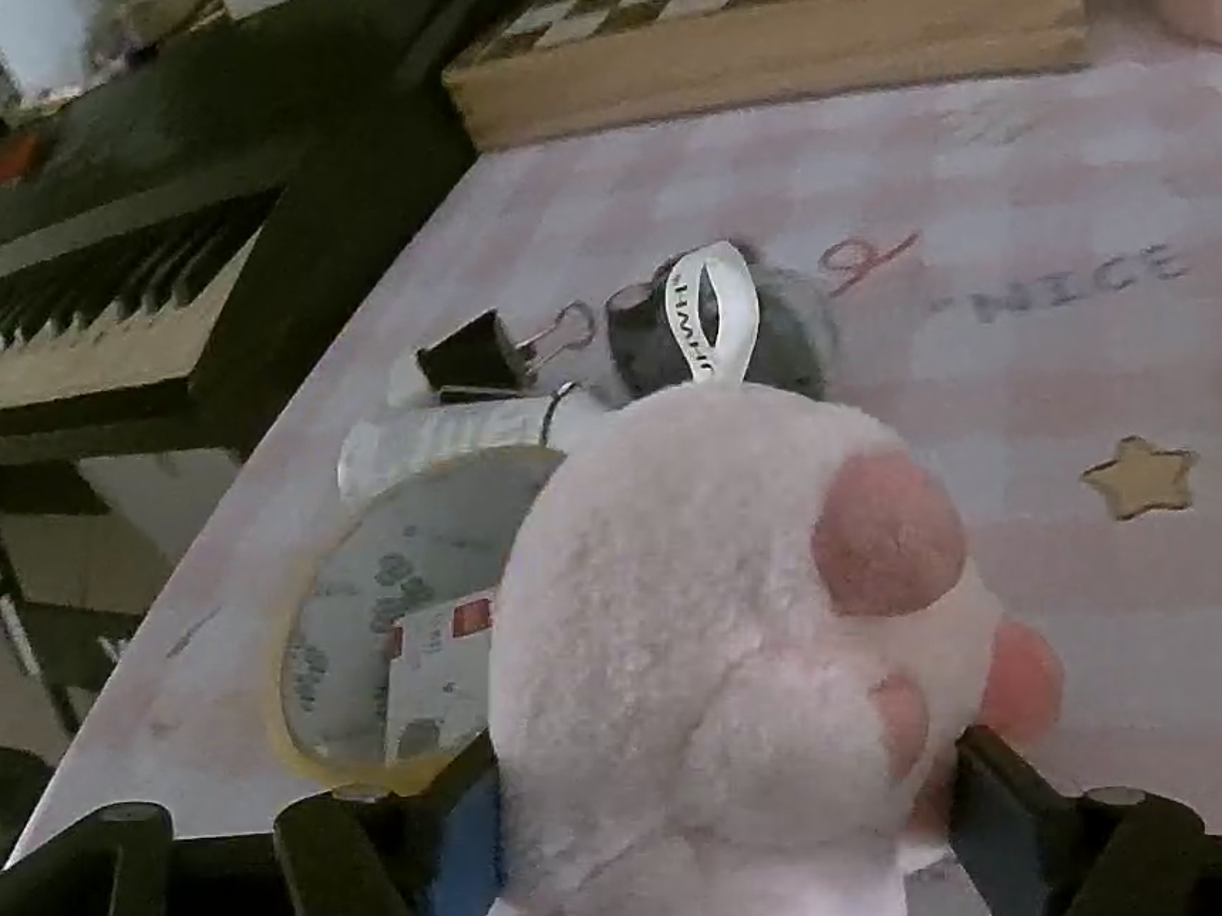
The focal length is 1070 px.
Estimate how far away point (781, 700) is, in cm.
10.6
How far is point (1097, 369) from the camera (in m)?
0.26
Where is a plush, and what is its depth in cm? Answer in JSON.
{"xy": [753, 637], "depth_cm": 10.8}
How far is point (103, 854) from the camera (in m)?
0.07
